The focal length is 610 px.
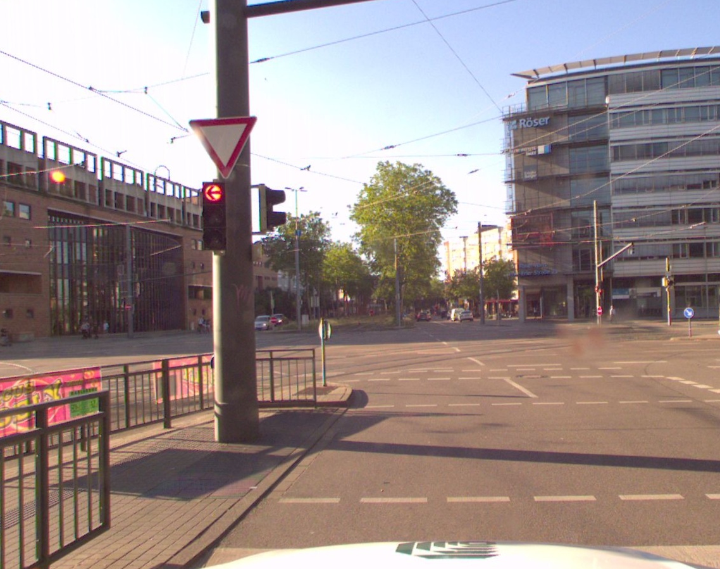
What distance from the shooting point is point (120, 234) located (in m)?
72.3

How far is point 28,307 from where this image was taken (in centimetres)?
6293

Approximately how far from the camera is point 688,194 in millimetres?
55386

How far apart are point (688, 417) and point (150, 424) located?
290 inches

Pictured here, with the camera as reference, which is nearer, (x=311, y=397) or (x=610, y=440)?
(x=610, y=440)

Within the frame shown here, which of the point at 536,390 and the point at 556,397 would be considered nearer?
the point at 556,397

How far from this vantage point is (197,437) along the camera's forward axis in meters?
8.04

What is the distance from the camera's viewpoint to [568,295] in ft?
198

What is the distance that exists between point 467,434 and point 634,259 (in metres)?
55.7

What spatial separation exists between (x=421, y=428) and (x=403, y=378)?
241 inches

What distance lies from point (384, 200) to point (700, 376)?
54972mm

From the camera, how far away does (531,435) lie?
7.25 metres

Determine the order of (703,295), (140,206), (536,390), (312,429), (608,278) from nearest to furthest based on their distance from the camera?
(312,429) → (536,390) → (703,295) → (608,278) → (140,206)

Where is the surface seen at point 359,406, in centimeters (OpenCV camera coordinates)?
(5, 204, 1040)

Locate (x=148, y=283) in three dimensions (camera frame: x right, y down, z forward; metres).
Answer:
(-23.95, 0.07, 75.68)

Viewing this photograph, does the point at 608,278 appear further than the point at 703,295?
Yes

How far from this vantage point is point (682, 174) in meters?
55.6

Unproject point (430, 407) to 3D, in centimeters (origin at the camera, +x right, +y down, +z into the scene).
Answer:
(119, 194, 969)

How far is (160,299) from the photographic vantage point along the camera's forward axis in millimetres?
77770

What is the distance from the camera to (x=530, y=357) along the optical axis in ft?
61.3

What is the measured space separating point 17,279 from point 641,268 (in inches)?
2387

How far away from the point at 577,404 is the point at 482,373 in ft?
17.8

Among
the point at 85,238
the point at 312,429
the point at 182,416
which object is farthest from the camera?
the point at 85,238
